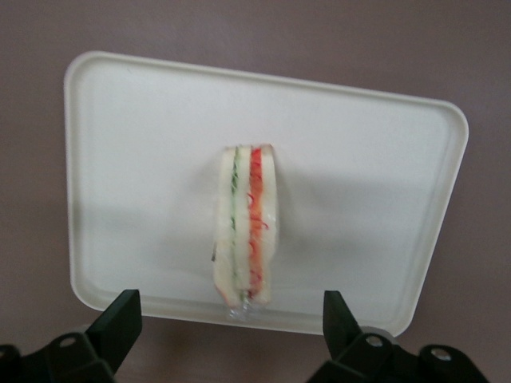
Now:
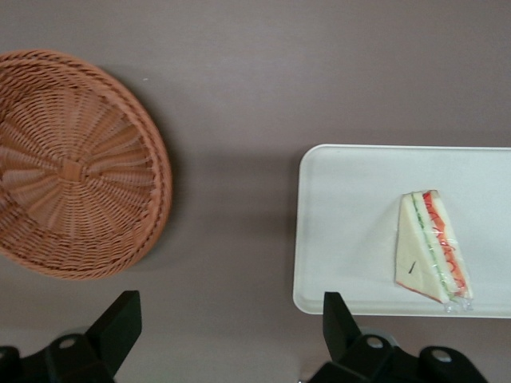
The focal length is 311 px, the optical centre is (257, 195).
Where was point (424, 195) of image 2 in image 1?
[253, 150]
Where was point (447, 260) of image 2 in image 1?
[250, 241]
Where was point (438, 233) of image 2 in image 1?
[252, 202]
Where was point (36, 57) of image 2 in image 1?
out of view
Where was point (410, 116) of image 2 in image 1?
[234, 27]
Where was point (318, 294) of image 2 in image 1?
[115, 284]
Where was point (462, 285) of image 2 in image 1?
[258, 279]
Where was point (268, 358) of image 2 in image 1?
hidden
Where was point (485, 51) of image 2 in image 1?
out of view
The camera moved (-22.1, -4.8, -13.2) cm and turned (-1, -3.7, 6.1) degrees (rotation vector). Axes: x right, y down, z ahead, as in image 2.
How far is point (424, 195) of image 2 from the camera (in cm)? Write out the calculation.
Match in image 1: (253, 150)
Lens distortion: small
Corrected for the turn = (253, 150) rotated by (1, 3.7, -6.1) degrees = (268, 144)
Disparity in x = 268 - 424 = -156 px
Pixels from centre = 268 - 257 = 11 px
Depth = (focal length · move right - pixels from centre · move ahead) / disparity = (311 · (-22.1) - 11 · (-13.2)) / (-156) = (-6873.1 - (-145.2)) / (-156) = -6727.9 / (-156) = 43.1 cm
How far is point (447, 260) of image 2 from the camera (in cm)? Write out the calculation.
Match in image 1: (250, 241)
Lens distortion: small
Corrected for the turn = (250, 241) rotated by (1, 3.7, -6.1) degrees = (275, 235)
Disparity in x = 275 - 447 = -172 px
Pixels from centre = 275 - 257 = 18 px
Depth = (focal length · move right - pixels from centre · move ahead) / disparity = (311 · (-22.1) - 18 · (-13.2)) / (-172) = (-6873.1 - (-237.6)) / (-172) = -6635.5 / (-172) = 38.6 cm
